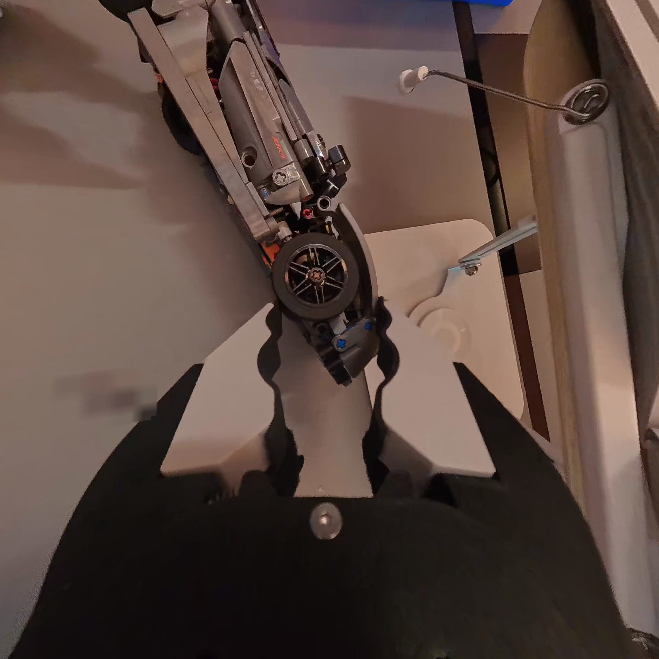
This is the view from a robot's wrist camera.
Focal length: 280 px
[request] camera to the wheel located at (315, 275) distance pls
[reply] 13.3 centimetres
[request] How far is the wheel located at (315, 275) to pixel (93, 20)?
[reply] 28.7 centimetres
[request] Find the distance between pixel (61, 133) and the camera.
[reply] 20.9 centimetres
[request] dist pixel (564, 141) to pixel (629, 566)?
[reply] 15.0 centimetres
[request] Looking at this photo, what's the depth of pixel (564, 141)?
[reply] 9.4 centimetres
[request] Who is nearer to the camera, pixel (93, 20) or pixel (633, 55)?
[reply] pixel (633, 55)
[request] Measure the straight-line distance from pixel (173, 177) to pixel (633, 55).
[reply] 26.4 centimetres
